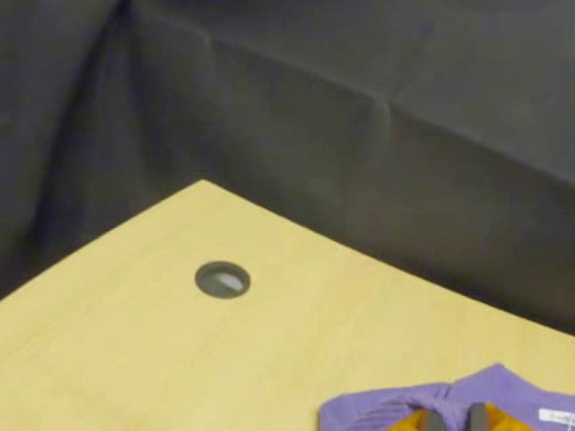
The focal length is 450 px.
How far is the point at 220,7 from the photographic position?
68.6 centimetres

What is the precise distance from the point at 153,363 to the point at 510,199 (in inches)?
17.73

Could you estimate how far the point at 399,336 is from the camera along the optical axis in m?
0.438

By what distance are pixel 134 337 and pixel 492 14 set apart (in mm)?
563

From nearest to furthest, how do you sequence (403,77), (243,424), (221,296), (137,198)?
(243,424) < (221,296) < (403,77) < (137,198)

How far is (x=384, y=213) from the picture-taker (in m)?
0.593

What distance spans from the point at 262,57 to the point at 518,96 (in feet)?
1.303

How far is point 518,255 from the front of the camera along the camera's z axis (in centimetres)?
49.5

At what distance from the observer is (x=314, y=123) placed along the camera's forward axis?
624 millimetres

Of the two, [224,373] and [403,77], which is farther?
[403,77]

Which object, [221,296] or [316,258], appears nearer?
[221,296]

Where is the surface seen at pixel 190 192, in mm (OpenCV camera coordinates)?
(-143, -35, 624)

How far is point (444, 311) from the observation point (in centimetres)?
48.2

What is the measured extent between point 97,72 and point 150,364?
0.833 m

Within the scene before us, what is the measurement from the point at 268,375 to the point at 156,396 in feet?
0.351

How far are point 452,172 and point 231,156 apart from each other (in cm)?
38.0

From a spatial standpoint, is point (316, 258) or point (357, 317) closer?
point (357, 317)

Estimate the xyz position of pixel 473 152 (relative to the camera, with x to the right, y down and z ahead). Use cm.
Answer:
(22.4, -9.0, 49.5)

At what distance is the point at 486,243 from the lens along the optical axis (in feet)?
1.694

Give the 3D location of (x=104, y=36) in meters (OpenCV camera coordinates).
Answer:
(-0.469, -0.442, 0.879)

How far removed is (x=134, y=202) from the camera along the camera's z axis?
38.60 inches

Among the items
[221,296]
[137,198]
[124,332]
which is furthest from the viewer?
[137,198]

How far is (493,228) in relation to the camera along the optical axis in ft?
1.657
